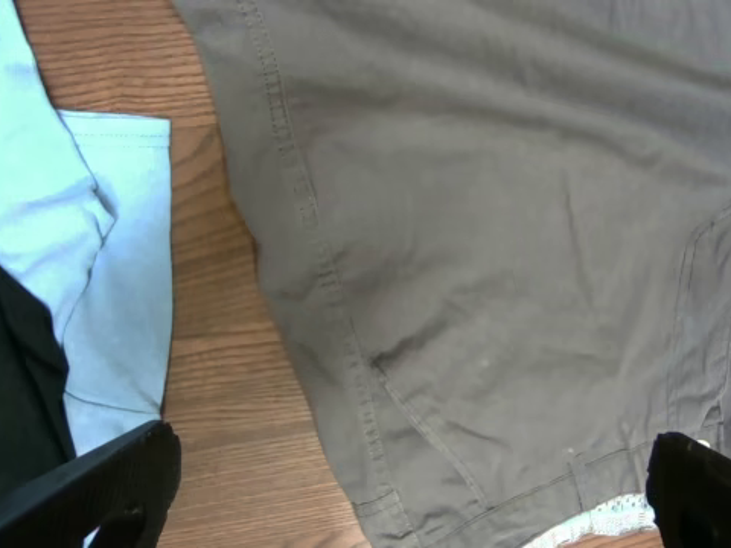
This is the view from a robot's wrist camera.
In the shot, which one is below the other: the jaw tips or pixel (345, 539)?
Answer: pixel (345, 539)
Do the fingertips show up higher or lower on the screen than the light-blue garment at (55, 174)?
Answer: lower
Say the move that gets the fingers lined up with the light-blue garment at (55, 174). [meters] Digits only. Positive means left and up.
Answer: 0.200, 0.003
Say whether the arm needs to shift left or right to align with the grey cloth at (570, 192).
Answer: right
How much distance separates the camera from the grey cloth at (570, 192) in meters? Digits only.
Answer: 0.322
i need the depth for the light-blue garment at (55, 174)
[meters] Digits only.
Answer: 0.270
